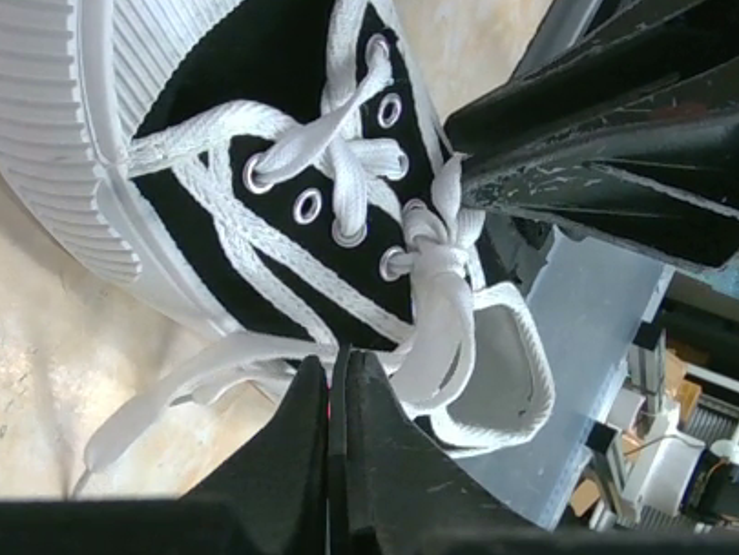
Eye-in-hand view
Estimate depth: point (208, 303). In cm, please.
18.7 cm

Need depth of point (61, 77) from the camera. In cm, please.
13.4 cm

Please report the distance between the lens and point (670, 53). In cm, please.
20.1 cm

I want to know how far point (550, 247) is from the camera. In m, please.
0.507 m

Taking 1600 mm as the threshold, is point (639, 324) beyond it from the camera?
No

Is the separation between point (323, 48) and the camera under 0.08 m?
No

